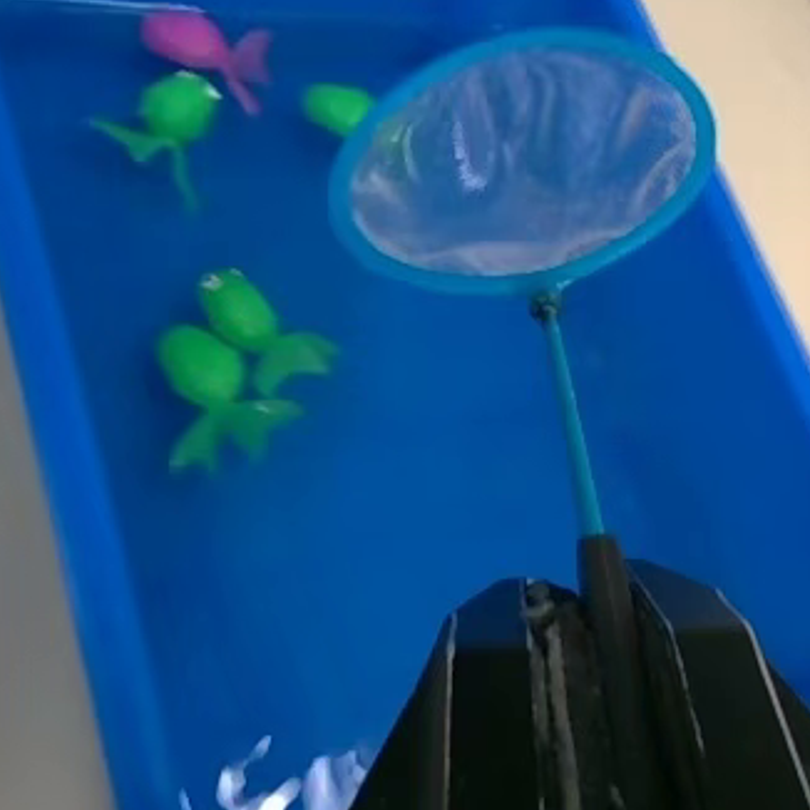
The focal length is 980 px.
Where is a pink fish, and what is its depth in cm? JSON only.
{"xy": [182, 36], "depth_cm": 25.7}
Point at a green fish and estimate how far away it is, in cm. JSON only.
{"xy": [182, 103], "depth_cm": 24.5}
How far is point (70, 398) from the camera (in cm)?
16.1
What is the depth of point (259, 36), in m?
0.27
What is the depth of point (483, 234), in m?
0.18
